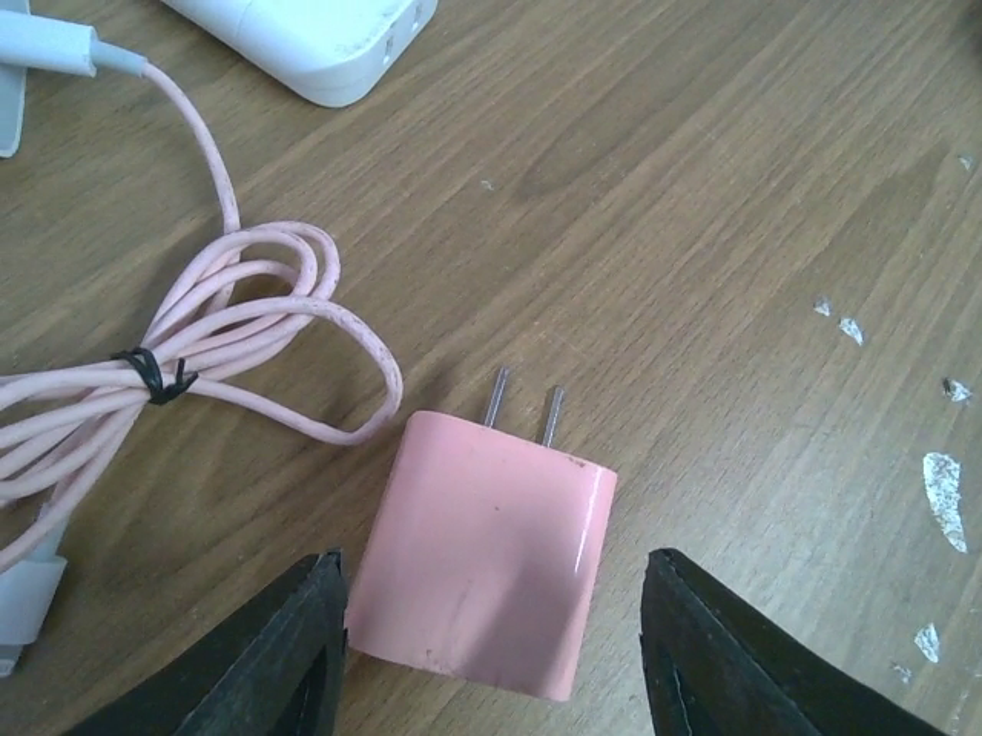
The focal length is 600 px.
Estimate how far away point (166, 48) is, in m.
0.136
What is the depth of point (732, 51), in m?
0.181
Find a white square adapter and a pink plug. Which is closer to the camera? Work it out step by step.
White square adapter: pixel (329, 49), depth ~ 12.9 cm
Pink plug: pixel (471, 589), depth ~ 10.1 cm
Compare the depths: 10.1 < 12.9
Closer to the camera: pink plug
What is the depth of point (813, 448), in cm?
15.7
